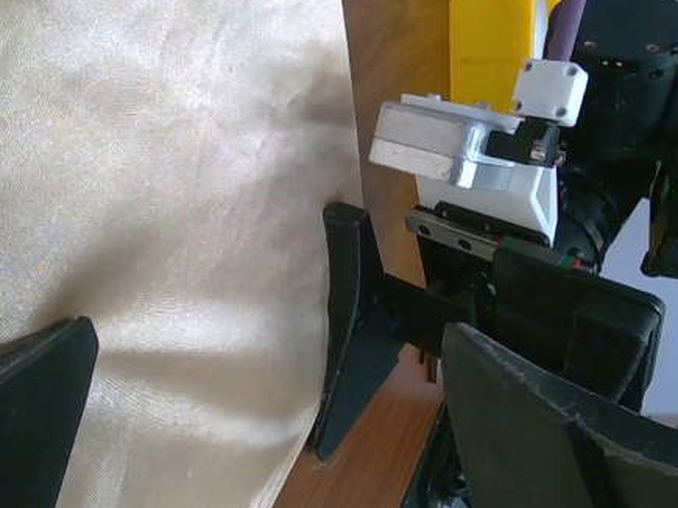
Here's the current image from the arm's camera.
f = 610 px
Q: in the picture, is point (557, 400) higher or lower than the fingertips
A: lower
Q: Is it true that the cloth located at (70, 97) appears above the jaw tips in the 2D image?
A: yes
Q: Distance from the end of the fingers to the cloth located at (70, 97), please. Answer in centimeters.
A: 7.3cm
